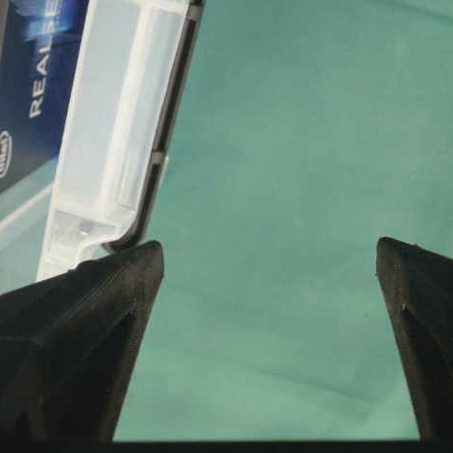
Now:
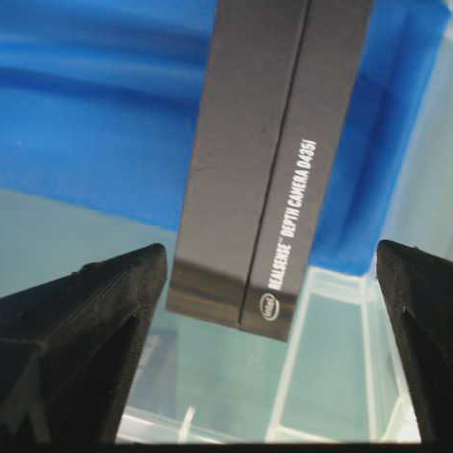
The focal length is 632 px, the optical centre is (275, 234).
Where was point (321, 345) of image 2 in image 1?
hidden
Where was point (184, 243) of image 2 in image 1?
out of view
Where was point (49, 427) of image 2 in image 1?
on the gripper
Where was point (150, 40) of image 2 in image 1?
out of view
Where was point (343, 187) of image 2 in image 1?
hidden
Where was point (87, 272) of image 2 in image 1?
on the gripper
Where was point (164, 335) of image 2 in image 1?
out of view
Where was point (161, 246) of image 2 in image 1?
on the gripper
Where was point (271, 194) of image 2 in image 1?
out of view
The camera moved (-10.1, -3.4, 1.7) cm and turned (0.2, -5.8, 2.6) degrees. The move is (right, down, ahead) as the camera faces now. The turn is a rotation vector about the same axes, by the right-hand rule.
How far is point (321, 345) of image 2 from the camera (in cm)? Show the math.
Same point in image 1: hidden, so can't triangulate
Depth by eye ≈ 37.1 cm
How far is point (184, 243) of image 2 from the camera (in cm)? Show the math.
Same point in image 1: out of view, so can't triangulate
Depth by eye ≈ 24.4 cm
